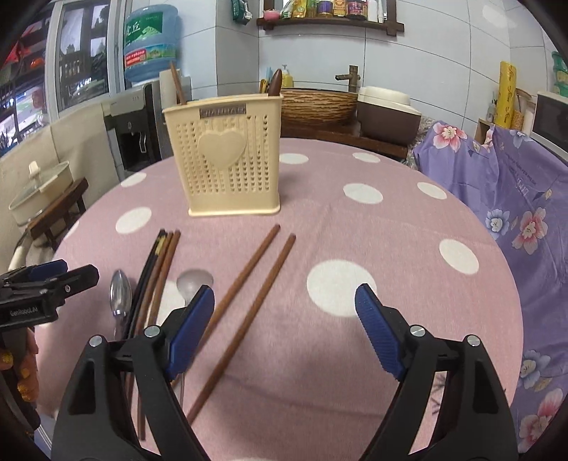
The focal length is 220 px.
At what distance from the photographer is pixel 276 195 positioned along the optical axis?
28.9cm

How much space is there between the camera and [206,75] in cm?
75.6

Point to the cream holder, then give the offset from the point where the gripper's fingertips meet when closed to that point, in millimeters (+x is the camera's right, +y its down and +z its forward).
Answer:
[227, 160], offset (-69, -118, 115)

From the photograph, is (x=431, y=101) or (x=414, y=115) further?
(x=431, y=101)

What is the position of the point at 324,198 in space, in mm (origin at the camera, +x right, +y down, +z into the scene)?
(61, -48, 333)

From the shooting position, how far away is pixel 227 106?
0.667ft

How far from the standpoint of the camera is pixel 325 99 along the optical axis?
0.68 m

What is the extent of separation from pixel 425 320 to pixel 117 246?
38.4cm

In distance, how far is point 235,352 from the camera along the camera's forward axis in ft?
0.49

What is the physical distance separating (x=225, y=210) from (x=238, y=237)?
5.5 centimetres

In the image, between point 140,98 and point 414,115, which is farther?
point 140,98

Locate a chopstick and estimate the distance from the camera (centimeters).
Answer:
(176, 85), 22.9 centimeters

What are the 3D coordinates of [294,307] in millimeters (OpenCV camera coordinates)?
(8, 70, 186)

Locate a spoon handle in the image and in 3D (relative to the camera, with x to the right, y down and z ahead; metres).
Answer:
(275,82), at (-0.012, -0.188, 0.235)

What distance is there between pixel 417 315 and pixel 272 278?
5.89 inches

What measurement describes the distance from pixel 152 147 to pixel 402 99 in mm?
960

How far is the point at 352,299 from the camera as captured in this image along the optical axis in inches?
7.51

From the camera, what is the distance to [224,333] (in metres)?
0.16

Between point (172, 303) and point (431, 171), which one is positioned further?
point (431, 171)

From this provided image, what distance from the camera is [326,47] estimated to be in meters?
0.83
